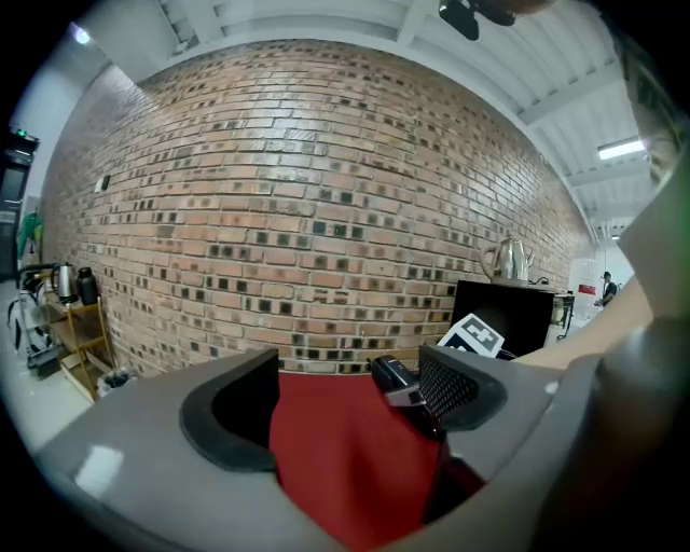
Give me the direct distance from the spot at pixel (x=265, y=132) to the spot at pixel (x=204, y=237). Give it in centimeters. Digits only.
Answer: 47.2
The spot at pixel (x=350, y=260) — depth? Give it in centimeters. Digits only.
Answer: 56.7
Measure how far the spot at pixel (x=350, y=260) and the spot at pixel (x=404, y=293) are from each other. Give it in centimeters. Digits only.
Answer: 24.9
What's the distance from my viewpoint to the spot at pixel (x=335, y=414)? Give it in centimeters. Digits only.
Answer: 39.5
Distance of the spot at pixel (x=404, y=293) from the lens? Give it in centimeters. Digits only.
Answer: 60.9
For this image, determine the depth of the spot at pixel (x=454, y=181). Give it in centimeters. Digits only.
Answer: 61.2
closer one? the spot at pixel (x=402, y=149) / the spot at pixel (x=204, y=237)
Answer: spot at pixel (x=204, y=237)
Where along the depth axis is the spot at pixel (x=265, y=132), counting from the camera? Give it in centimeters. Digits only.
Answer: 47.6
